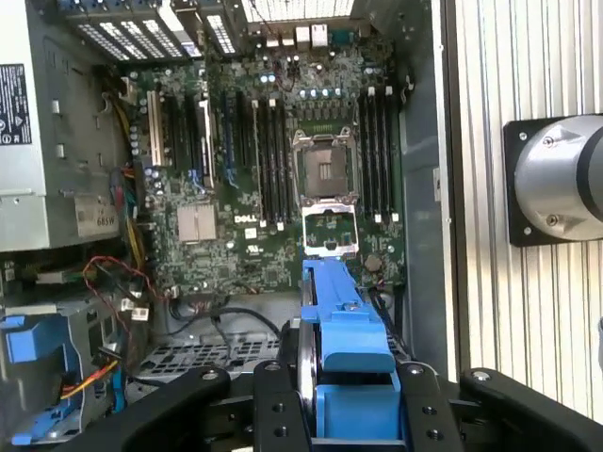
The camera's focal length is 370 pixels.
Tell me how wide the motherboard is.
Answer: 30.9 cm wide.
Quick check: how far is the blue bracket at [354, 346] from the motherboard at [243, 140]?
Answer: About 38.0 cm.
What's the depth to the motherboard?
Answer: 43.9 cm or so.
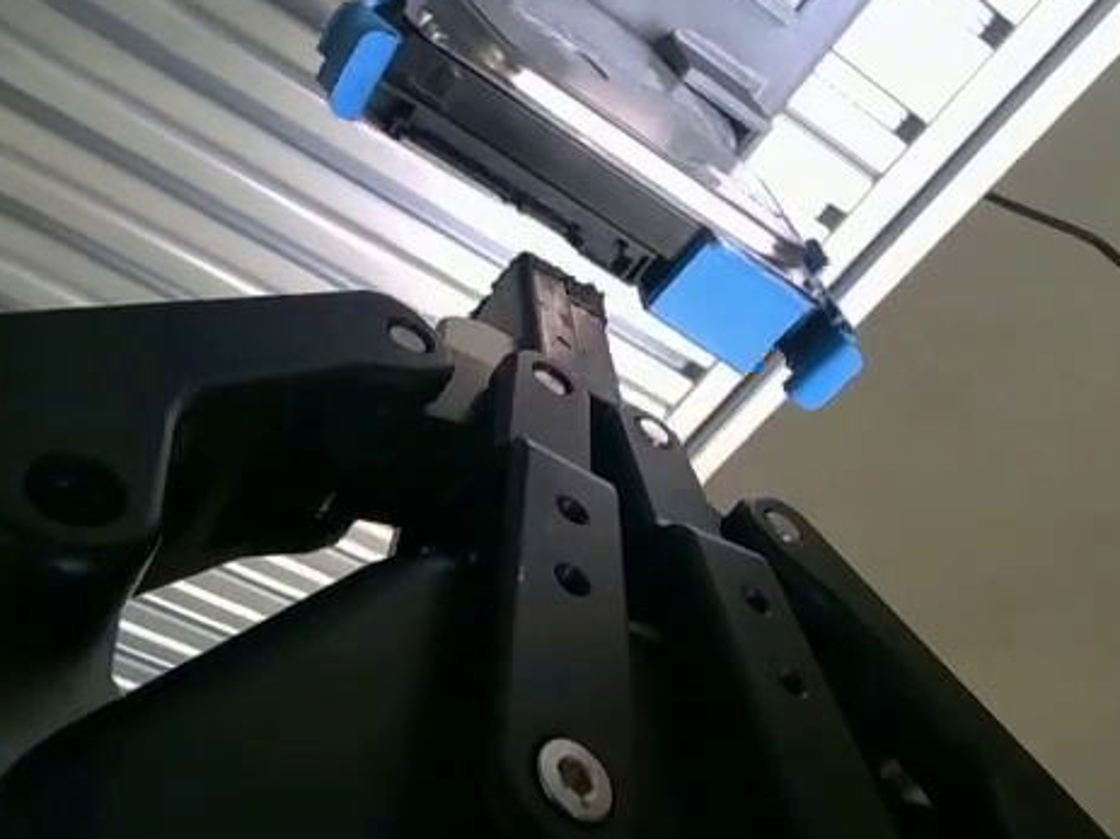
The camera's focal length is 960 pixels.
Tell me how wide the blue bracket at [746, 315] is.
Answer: 2.0 cm wide.
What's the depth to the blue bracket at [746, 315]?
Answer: 18.7 cm or so.
